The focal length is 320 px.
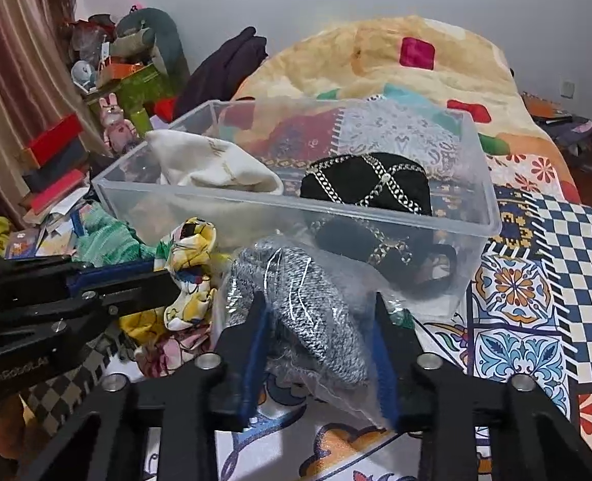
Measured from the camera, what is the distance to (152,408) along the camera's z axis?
6.5 cm

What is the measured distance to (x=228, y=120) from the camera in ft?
1.000

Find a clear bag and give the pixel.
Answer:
(308, 295)

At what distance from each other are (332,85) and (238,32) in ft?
3.813

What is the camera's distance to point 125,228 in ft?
0.659

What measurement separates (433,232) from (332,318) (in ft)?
0.189

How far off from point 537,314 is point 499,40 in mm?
1590

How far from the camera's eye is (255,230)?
6.58 inches

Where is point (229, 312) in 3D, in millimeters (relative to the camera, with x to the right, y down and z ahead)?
(-26, 28, 121)

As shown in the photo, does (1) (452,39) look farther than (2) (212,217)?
Yes

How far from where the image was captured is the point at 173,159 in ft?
0.709

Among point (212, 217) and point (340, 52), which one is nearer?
point (212, 217)

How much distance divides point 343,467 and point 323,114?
29.0 cm

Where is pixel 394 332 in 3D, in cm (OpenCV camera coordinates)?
(3.0, 2.9, 9.2)

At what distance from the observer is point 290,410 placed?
0.141 metres

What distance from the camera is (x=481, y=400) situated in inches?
2.41

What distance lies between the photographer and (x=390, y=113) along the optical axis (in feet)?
1.104

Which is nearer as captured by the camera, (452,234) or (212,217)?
(452,234)
